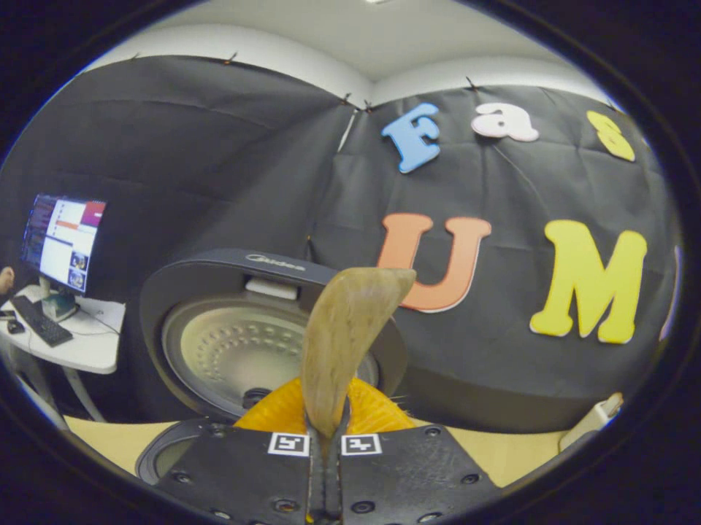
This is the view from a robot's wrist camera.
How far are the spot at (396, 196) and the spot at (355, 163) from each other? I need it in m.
0.313
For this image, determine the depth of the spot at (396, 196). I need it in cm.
83.0
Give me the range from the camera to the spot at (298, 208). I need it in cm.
94.8
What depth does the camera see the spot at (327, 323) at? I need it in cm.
8.3
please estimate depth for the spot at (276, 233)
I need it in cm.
89.1
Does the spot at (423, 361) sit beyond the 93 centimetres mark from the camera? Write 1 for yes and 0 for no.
0
